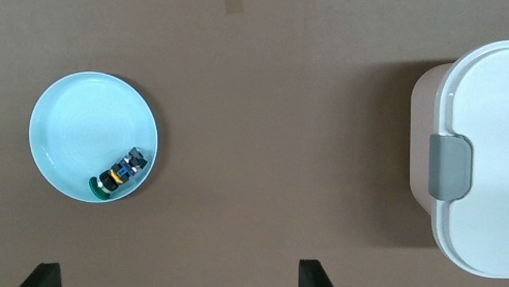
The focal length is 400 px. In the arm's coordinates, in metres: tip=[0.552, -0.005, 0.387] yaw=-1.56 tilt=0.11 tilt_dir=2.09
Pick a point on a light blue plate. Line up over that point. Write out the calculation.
Light blue plate: pixel (81, 127)
Spot straight below the gripper: (228, 120)
Offset right in the image ≈ -0.212 m
Offset up in the image ≈ -0.010 m
Image right, in the arm's axes = (cos(yaw), sin(yaw)) = (cos(-1.56), sin(-1.56)) = (0.011, -1.000)
Image up, in the arm's axes = (-sin(yaw), cos(yaw)) = (1.000, 0.011)
Move = offset right × image right + offset up × image up = -0.212 × (0.011, -1.000) + (-0.010) × (1.000, 0.011) = (-0.012, 0.212) m
Goal = tip + move = (0.552, -0.005) + (-0.012, 0.212) = (0.540, 0.207) m
Distance to move = √((-0.012)² + 0.212²) = 0.212 m
Lined up before moving (within 0.02 m)? 0.212 ≥ 0.02, so no
